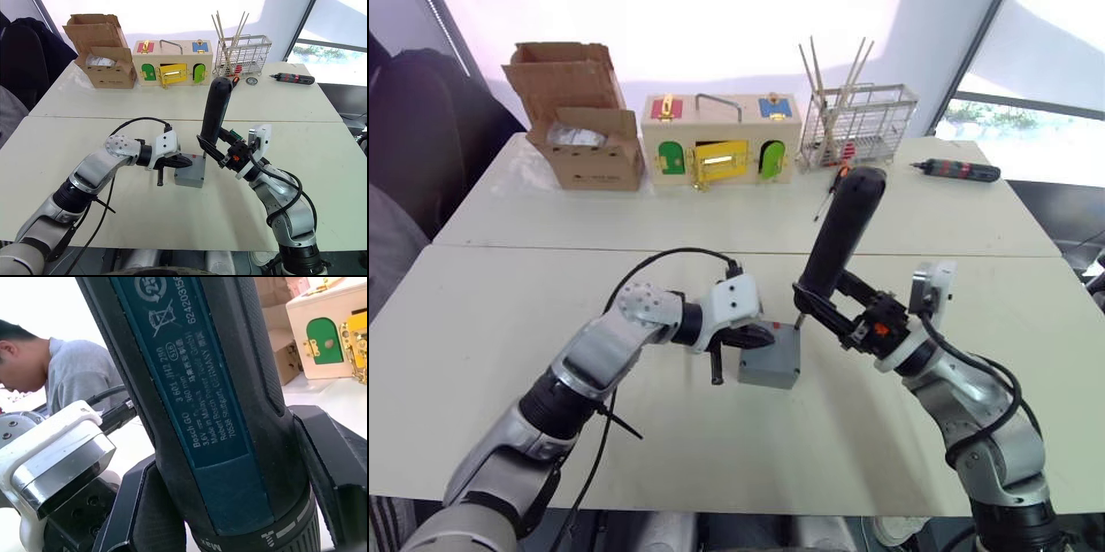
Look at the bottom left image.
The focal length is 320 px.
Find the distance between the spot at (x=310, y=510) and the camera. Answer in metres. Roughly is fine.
0.08 m.
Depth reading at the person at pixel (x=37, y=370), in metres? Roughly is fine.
0.95 m.
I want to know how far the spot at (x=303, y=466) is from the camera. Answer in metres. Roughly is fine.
0.07 m.
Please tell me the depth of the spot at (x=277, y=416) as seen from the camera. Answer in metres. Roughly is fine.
0.07 m.
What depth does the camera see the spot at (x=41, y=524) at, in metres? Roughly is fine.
0.16 m.
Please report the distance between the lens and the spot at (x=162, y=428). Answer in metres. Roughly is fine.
0.07 m.
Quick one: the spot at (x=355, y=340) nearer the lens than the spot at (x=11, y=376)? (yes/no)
Yes.
